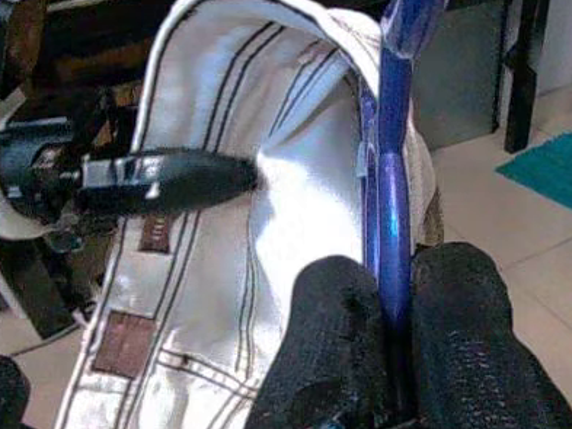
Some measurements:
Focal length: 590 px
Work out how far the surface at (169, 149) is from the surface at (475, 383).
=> It's about 181 mm.
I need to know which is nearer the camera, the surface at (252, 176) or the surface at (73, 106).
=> The surface at (252, 176) sits closer.
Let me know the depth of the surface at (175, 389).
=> Somewhere near 223 mm.
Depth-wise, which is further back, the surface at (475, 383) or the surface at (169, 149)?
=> I think the surface at (169, 149).
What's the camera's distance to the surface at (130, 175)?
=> About 241 mm from the camera.
